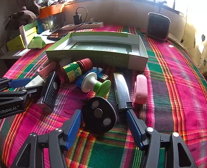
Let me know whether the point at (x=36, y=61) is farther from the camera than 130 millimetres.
yes

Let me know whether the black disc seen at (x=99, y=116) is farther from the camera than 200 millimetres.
no

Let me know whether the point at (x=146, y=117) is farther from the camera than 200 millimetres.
no

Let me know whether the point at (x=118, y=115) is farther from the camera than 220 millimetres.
no

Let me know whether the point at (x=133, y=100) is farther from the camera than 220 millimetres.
no

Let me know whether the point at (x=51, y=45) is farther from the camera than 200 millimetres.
yes

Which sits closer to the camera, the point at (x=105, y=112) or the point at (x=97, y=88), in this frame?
the point at (x=105, y=112)

